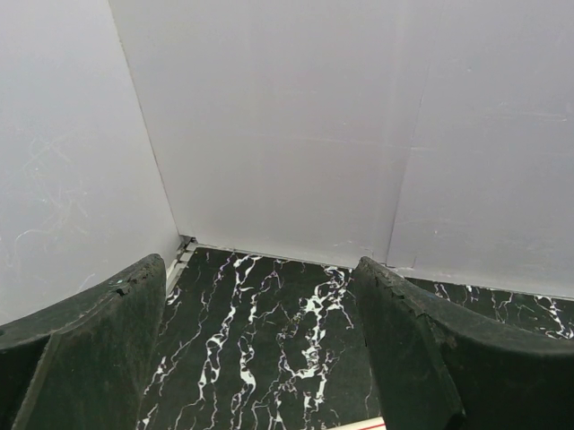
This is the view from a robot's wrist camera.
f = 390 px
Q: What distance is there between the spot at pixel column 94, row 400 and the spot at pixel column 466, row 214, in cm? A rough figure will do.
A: 58 centimetres
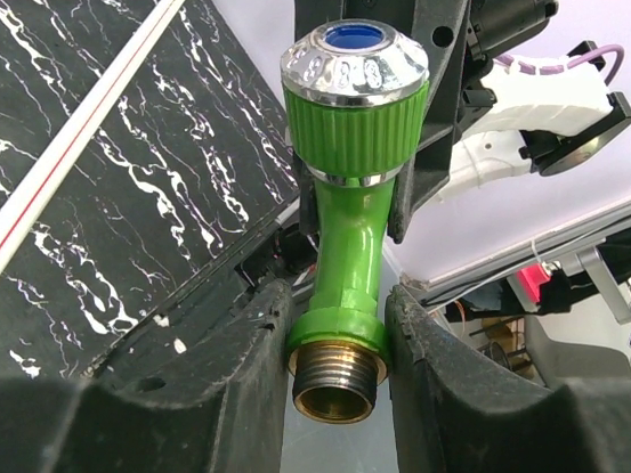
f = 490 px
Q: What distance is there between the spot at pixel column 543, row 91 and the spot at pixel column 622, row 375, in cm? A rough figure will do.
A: 303 centimetres
